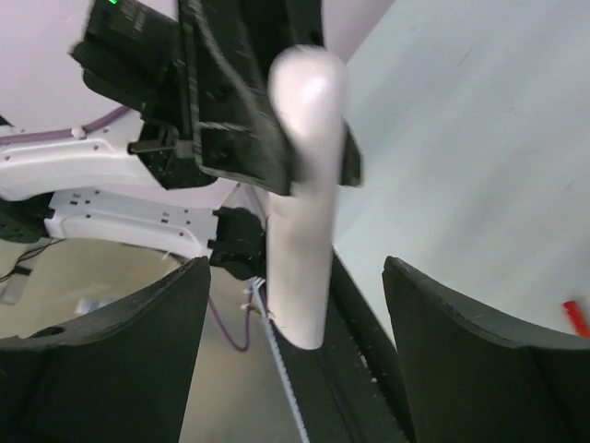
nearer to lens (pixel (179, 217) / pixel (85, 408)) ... pixel (85, 408)
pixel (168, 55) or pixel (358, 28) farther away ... pixel (358, 28)
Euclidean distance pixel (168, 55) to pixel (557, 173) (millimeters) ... 356
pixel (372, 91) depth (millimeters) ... 597
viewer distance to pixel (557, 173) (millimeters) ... 342
